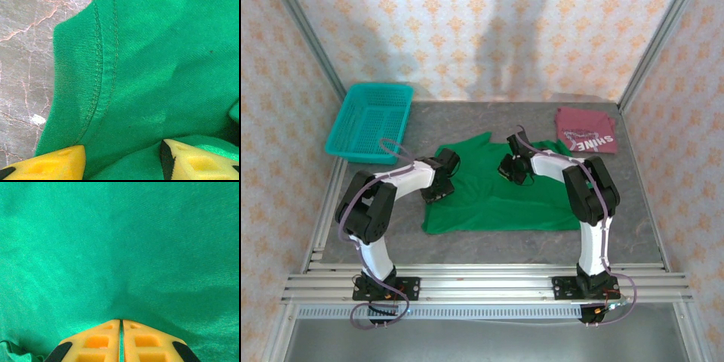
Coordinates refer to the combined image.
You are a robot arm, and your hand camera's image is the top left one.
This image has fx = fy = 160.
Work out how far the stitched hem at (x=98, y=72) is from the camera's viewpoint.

Around 0.082 meters.

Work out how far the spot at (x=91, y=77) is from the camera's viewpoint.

Around 0.082 meters.

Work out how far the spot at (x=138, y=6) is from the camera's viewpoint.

Around 0.079 meters.

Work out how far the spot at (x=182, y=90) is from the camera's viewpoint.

Around 0.086 meters.

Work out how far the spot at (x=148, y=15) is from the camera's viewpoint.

Around 0.079 meters.

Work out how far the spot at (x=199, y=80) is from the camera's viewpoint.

Around 0.085 meters.

